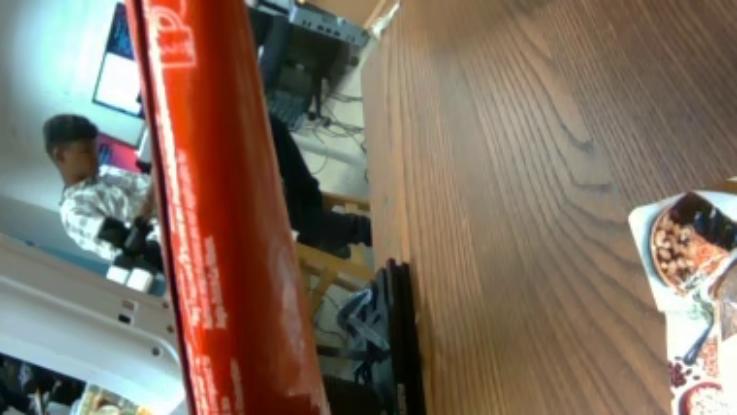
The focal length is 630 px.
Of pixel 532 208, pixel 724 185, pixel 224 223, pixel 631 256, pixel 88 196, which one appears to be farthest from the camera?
pixel 88 196

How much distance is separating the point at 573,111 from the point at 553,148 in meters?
0.026

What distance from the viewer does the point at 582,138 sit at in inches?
16.21

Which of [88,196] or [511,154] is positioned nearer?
[511,154]

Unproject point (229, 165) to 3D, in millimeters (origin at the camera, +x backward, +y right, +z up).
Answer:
(-68, -15, 5)

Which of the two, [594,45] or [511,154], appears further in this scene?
[511,154]

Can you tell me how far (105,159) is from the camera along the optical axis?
219.2 cm

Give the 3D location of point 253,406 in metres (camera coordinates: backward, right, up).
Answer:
(-0.073, -0.014, -0.024)

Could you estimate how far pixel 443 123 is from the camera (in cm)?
59.8

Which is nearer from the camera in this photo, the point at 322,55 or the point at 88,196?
the point at 88,196

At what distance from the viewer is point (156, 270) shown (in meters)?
1.724

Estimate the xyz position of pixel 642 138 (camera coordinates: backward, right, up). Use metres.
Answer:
(-0.366, 0.148, 0.037)

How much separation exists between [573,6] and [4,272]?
16.26 inches

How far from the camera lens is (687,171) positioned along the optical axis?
33.2cm

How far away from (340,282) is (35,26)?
2720 millimetres

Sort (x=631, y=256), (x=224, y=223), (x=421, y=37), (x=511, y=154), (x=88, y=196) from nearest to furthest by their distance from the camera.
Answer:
(x=224, y=223), (x=631, y=256), (x=511, y=154), (x=421, y=37), (x=88, y=196)

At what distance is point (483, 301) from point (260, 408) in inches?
15.20

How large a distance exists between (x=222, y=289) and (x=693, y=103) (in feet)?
1.091

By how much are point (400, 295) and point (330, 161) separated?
2.651 meters

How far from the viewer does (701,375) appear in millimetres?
257

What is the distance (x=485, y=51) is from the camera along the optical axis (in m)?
0.570

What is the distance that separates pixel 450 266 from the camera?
499 mm

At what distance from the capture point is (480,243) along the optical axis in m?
0.474
